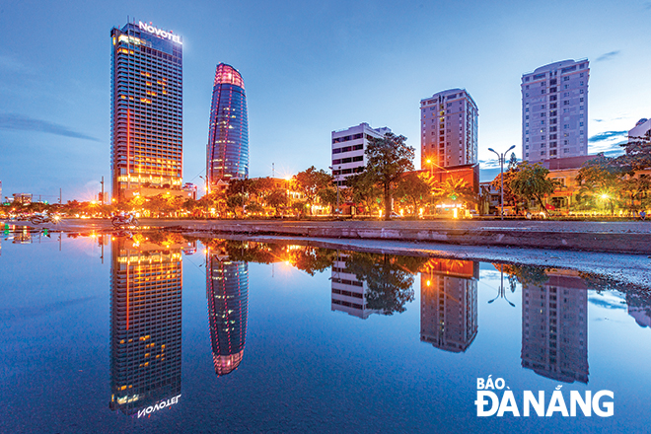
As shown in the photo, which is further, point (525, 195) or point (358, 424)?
point (525, 195)

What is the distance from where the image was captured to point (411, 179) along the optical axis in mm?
39156

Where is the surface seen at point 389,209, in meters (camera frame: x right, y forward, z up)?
(7.21, 35.62, 0.84)

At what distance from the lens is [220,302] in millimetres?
5535

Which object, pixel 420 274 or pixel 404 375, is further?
pixel 420 274

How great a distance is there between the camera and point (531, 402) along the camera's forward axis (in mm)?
2568

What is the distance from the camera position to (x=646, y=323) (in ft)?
14.1

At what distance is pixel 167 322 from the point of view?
4480mm

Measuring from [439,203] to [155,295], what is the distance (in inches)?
2401

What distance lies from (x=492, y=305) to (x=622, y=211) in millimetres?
45537

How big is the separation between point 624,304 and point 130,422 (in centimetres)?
703

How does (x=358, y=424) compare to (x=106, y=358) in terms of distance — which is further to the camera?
(x=106, y=358)

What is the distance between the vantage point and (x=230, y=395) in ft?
8.50

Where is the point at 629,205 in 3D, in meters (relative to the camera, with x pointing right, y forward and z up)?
(33.65, 34.75, 1.25)

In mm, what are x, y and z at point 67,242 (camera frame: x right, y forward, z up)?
(-14736, 17953, -1437)

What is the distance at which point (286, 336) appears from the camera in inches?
156

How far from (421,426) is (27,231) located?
4109 centimetres

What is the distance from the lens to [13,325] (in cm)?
435

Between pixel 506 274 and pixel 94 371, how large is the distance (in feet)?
27.1

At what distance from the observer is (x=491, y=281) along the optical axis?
702 cm

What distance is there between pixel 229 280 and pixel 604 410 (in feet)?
21.7

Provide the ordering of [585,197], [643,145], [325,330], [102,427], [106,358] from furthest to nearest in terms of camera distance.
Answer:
[585,197]
[643,145]
[325,330]
[106,358]
[102,427]

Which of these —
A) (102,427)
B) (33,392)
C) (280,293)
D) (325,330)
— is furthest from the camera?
(280,293)
